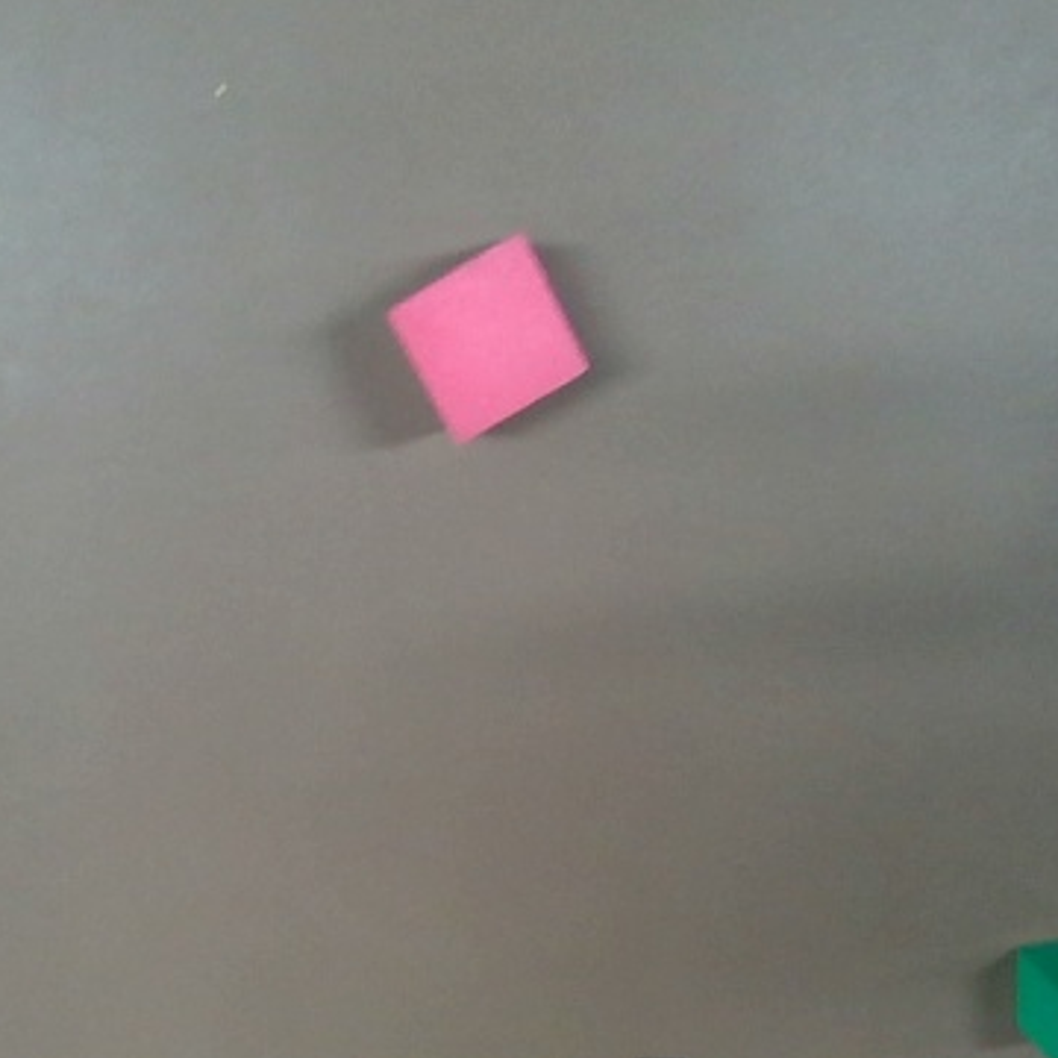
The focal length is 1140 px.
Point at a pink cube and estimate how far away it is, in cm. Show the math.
Position in the image: (489, 339)
Opposite edges: (418, 376), (558, 302)
Size in pixels = √((558 - 418)² + (376 - 302)²) = 158 px
Actual size ≈ 6.1 cm
Distance = focal length × actual size / size in pixels = 1140 × 6.1 / 158 = 44.0 cm
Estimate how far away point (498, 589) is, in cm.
53.9
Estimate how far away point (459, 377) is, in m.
0.451
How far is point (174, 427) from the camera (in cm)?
51.6
